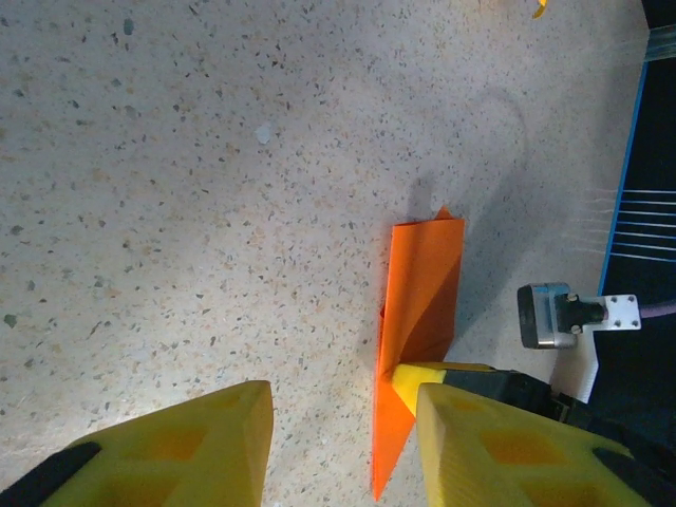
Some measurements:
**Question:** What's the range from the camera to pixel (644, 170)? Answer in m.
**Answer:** 0.665 m.

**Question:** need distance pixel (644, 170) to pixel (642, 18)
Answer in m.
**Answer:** 0.229 m.

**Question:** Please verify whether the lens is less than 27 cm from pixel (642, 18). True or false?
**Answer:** False.

